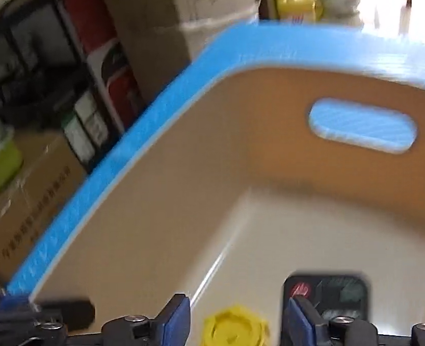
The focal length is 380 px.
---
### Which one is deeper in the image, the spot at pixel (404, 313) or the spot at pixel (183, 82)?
the spot at pixel (183, 82)

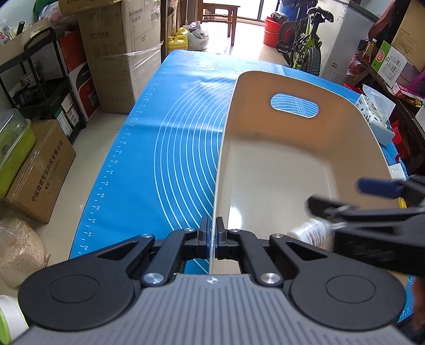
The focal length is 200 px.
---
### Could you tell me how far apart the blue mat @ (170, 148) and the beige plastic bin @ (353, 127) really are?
roughly 28.7 cm

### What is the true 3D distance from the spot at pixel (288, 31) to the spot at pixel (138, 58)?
roughly 125.3 cm

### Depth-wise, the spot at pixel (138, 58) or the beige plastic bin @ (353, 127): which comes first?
the beige plastic bin @ (353, 127)

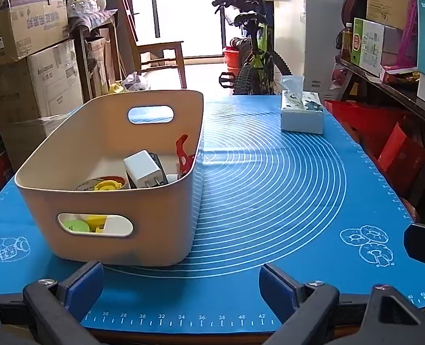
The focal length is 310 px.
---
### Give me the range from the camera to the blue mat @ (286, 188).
roughly 45.2 cm

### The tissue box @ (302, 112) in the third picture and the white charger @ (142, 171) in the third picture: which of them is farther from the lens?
the tissue box

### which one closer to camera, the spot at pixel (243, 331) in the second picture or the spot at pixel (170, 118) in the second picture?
the spot at pixel (243, 331) in the second picture

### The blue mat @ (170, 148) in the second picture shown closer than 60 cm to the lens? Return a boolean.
true

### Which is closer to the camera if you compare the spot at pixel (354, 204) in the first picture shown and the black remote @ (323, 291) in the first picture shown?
the black remote @ (323, 291) in the first picture shown

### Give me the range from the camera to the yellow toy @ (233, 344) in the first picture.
roughly 21.9 cm

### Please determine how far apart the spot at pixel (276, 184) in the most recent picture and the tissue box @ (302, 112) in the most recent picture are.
roughly 21.1 cm

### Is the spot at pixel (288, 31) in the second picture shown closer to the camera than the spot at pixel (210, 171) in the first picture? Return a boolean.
false

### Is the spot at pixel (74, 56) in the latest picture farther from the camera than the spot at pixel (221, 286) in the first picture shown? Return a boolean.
true

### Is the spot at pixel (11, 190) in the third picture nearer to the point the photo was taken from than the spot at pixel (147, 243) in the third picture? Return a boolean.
false

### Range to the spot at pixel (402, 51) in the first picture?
roughly 46.0 cm

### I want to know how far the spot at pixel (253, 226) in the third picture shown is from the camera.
roughly 38.1 cm

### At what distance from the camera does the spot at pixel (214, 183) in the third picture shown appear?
roughly 46.8 cm

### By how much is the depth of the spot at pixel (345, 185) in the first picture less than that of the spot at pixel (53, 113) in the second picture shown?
33.6 cm

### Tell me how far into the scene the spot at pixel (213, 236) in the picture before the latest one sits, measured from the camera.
roughly 11.0 cm

